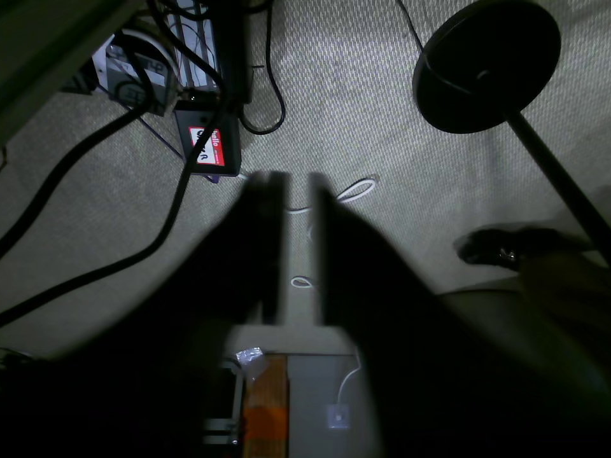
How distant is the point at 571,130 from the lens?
0.649 metres

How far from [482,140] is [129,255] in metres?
0.835

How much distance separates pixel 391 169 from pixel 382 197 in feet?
0.251

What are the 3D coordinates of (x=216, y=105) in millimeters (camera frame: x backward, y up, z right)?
(-531, 189, -137)

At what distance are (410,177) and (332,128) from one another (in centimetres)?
20.2

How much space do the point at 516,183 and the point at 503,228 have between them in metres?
0.144

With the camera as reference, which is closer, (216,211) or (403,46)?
(403,46)

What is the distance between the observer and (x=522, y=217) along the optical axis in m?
0.814

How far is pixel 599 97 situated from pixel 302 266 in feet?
2.294

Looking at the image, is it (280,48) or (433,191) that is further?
(433,191)

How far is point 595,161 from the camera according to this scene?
702 millimetres

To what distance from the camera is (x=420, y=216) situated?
2.654 feet

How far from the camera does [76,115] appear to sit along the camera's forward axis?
0.567 metres

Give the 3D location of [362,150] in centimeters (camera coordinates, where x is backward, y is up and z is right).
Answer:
(-67.0, 15.0, 10.8)

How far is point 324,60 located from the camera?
540 millimetres

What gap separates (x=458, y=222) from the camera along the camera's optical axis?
0.825m

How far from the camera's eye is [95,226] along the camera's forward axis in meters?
0.794

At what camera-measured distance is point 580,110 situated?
2.033 feet

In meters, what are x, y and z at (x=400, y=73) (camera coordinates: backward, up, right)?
(-0.560, 0.247, 0.150)

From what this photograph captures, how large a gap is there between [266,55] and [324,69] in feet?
0.299
